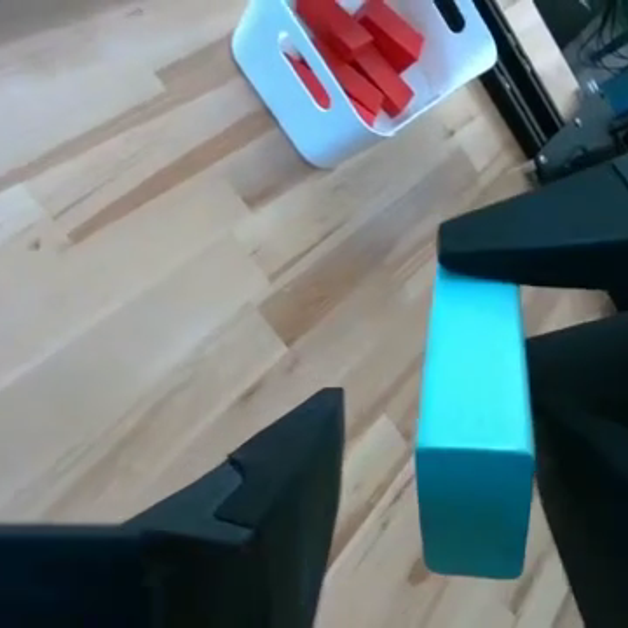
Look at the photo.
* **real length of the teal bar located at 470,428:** 4.8 cm
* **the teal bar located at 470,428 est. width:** 1.5 cm
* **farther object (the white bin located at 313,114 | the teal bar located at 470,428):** the white bin
